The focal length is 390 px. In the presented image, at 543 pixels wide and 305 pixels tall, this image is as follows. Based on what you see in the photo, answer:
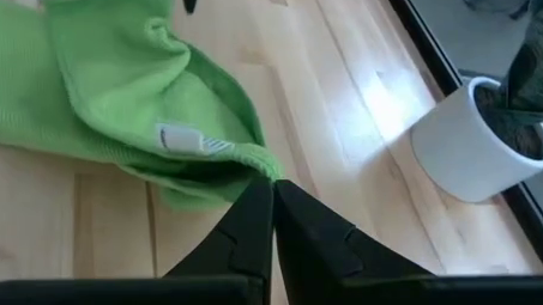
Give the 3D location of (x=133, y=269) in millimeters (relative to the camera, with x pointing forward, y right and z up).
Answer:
(222, -79, -67)

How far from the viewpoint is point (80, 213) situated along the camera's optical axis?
22.4 cm

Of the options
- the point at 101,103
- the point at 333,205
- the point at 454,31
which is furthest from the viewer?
the point at 454,31

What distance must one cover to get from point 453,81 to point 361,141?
0.183 m

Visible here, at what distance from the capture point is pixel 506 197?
41.6 centimetres

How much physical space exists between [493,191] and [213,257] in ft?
1.233

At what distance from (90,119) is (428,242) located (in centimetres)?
28.0

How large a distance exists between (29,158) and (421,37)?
46.8cm

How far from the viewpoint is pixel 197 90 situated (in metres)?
0.269

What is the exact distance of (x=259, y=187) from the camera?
9.8 cm

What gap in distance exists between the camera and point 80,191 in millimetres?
230

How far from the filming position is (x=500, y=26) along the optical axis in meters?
3.158

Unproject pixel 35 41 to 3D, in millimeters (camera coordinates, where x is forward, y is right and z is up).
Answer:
(255, -165, 78)

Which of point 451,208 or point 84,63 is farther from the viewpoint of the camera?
point 451,208

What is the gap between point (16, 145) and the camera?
0.225m

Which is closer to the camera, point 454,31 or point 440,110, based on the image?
point 440,110

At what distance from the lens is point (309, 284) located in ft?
0.237

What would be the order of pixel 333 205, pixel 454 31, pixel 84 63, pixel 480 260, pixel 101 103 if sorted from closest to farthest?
pixel 101 103
pixel 84 63
pixel 333 205
pixel 480 260
pixel 454 31

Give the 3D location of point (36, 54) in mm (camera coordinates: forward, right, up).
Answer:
(251, -161, 67)

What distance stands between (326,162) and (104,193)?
17.9 cm

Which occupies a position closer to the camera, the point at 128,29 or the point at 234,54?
the point at 128,29

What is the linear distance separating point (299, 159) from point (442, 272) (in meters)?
0.146

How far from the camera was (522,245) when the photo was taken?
0.389 metres
